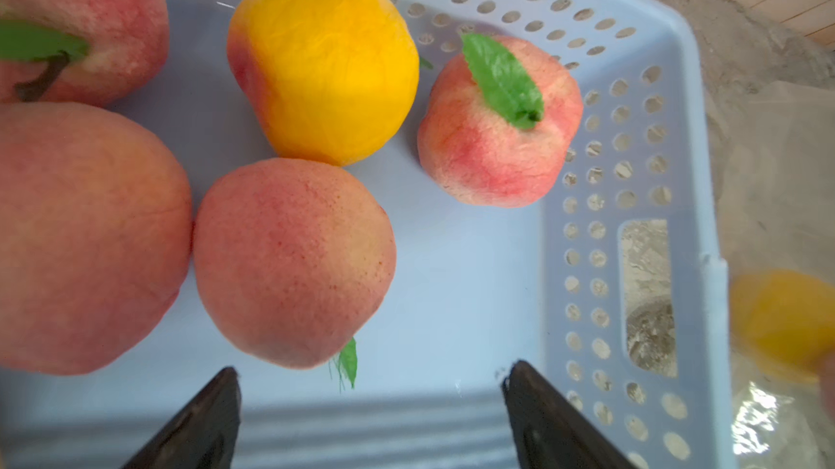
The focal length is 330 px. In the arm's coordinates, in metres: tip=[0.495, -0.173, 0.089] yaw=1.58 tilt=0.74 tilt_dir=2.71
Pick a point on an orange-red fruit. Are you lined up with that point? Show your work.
Orange-red fruit: pixel (294, 251)
Spot straight below the gripper: (324, 329)
Offset right in the picture ~ -0.025 m
Offset up in the picture ~ 0.033 m
Picture right, in the arm's axes = (cos(yaw), sin(yaw)) = (cos(1.58), sin(1.58)) = (-0.009, 1.000)
Picture up, in the arm's axes = (-sin(yaw), cos(yaw)) = (-1.000, -0.009)
Move = offset right * picture right + offset up * picture up = -0.025 * (-0.009, 1.000) + 0.033 * (-1.000, -0.009) = (-0.033, -0.025) m
New position = tip + move = (0.495, -0.173) + (-0.033, -0.025) = (0.462, -0.198) m
Length of the move = sqrt((-0.033)**2 + (-0.025)**2) = 0.041 m
Lined up (within 0.02 m)? 0.041 >= 0.02, so no
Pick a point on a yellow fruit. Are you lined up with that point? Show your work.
Yellow fruit: pixel (323, 57)
Spot straight below the gripper: (324, 329)
Offset right in the picture ~ -0.019 m
Offset up in the picture ~ 0.088 m
Picture right, in the arm's axes = (cos(yaw), sin(yaw)) = (cos(1.58), sin(1.58)) = (-0.009, 1.000)
Picture up, in the arm's axes = (-sin(yaw), cos(yaw)) = (-1.000, -0.009)
Move = offset right * picture right + offset up * picture up = -0.019 * (-0.009, 1.000) + 0.088 * (-1.000, -0.009) = (-0.088, -0.020) m
New position = tip + move = (0.495, -0.173) + (-0.088, -0.020) = (0.407, -0.193) m
Length of the move = sqrt((-0.088)**2 + (-0.020)**2) = 0.090 m
Lined up (within 0.02 m)? 0.090 >= 0.02, so no
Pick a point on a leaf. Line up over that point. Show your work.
Leaf: pixel (504, 81)
Spot straight below the gripper: (324, 329)
Offset right in the picture ~ 0.055 m
Offset up in the picture ~ 0.096 m
Picture right, in the arm's axes = (cos(yaw), sin(yaw)) = (cos(1.58), sin(1.58)) = (-0.009, 1.000)
Picture up, in the arm's axes = (-sin(yaw), cos(yaw)) = (-1.000, -0.009)
Move = offset right * picture right + offset up * picture up = 0.055 * (-0.009, 1.000) + 0.096 * (-1.000, -0.009) = (-0.096, 0.054) m
New position = tip + move = (0.495, -0.173) + (-0.096, 0.054) = (0.399, -0.119) m
Length of the move = sqrt((-0.096)**2 + 0.054**2) = 0.110 m
Lined up before the move (within 0.02 m)? 0.110 >= 0.02, so no
